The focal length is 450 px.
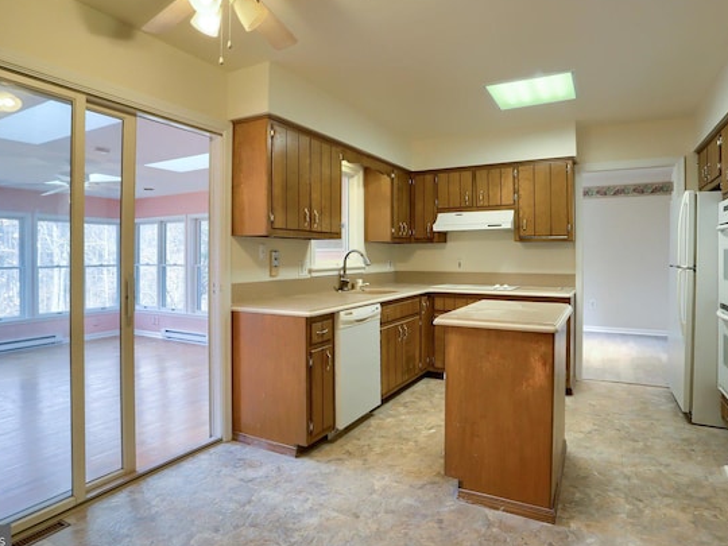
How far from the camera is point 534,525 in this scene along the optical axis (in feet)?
6.85

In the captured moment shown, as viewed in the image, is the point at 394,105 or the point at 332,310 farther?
the point at 394,105

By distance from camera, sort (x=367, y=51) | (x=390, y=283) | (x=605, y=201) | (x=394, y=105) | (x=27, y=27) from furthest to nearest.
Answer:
(x=605, y=201) → (x=390, y=283) → (x=394, y=105) → (x=367, y=51) → (x=27, y=27)

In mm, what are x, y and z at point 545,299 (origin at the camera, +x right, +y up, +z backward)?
(1660, -246, -4148)

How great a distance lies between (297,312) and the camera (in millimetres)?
2745

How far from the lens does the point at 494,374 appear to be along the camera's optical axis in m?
2.22

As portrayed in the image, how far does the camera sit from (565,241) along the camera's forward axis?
15.2 feet

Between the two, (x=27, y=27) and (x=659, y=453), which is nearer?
(x=27, y=27)

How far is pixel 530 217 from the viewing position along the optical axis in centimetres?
457

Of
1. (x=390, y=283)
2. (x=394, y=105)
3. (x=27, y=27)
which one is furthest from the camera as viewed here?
(x=390, y=283)

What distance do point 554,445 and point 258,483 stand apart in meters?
1.56

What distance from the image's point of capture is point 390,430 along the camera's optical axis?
3220 mm

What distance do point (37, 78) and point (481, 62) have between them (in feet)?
8.36

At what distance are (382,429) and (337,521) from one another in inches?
46.2

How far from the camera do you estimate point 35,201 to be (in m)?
2.15

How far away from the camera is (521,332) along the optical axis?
2.16 meters

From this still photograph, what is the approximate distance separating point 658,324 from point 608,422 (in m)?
4.40

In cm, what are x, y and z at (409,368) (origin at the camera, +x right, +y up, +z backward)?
(42, -89, -418)

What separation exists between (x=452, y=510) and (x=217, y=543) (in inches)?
43.3

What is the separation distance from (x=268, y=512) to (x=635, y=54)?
344cm

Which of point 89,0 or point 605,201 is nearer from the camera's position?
point 89,0

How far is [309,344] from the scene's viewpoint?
2.77m

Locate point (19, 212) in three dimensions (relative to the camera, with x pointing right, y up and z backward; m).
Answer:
(-1.69, 0.30, -2.12)
